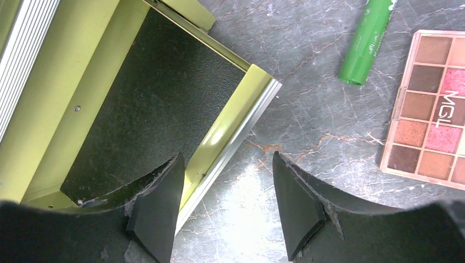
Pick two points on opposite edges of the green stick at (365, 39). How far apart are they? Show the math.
Real size ≈ 1.8 cm
Edge pixels: (354, 35), (380, 45)
Apparent size = √((380 − 354)² + (45 − 35)²) = 28 px
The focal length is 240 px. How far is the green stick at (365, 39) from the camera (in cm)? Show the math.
Distance = focal length × real size / apparent size = 240 × 1.8 / 28 = 15.4 cm
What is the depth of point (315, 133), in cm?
19.5
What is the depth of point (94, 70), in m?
0.203
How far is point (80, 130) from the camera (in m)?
0.232
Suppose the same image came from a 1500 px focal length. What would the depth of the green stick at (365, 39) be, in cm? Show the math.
Distance = focal length × real size / apparent size = 1500 × 1.8 / 28 = 96.4 cm
